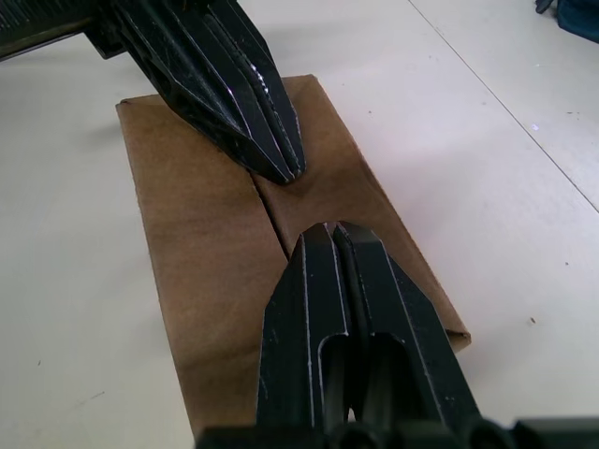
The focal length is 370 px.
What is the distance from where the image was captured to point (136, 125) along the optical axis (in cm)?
11.7

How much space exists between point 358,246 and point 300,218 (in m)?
0.030

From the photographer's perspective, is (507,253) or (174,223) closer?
(174,223)

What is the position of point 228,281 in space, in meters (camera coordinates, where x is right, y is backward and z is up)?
(-0.018, -0.093, -0.015)

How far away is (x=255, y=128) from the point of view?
0.101 metres

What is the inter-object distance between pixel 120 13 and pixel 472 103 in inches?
8.42

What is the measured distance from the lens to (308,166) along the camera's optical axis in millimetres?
118

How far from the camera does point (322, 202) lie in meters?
0.112

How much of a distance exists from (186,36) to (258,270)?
0.067 m

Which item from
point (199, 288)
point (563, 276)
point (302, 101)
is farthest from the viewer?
point (563, 276)

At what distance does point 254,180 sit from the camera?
113mm

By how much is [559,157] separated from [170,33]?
0.234 m

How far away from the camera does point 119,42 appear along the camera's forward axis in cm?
11.6

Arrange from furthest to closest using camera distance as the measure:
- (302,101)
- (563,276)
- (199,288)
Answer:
(563,276)
(302,101)
(199,288)

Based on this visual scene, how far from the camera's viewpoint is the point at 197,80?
3.87 inches

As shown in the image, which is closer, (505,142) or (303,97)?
(303,97)

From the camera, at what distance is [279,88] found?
104mm

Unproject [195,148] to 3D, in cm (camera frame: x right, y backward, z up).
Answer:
(-3.3, -11.4, 2.3)

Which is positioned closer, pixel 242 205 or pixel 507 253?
pixel 242 205

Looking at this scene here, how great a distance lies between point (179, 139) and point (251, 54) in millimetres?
34

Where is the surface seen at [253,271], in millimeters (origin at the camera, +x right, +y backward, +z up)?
(-12, -96, -13)

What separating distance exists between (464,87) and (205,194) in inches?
8.41

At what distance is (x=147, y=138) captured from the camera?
0.115m
